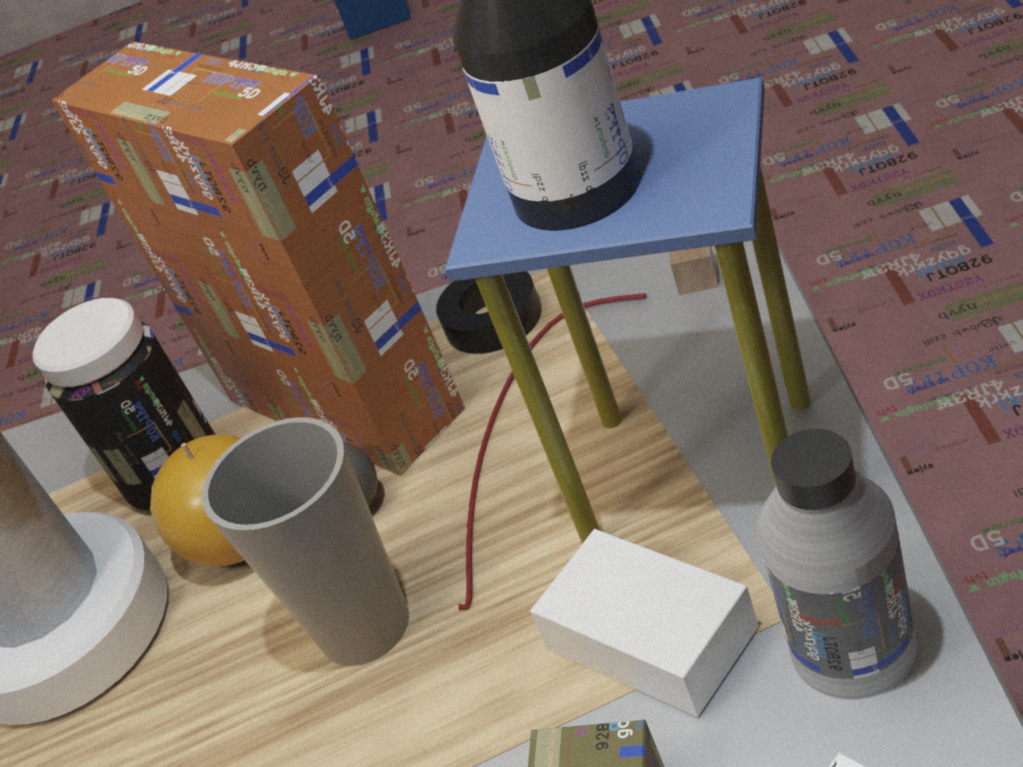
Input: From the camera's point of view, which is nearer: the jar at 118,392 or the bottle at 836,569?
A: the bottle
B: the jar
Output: A: the bottle
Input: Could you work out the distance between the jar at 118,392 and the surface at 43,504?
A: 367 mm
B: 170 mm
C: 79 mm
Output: C: 79 mm
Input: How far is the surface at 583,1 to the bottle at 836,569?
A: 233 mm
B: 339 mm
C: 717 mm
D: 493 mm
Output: A: 233 mm
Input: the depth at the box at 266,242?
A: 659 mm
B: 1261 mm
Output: A: 659 mm
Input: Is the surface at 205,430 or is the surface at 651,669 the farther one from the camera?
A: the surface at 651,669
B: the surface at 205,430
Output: B: the surface at 205,430
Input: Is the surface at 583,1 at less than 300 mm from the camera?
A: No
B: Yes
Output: A: No
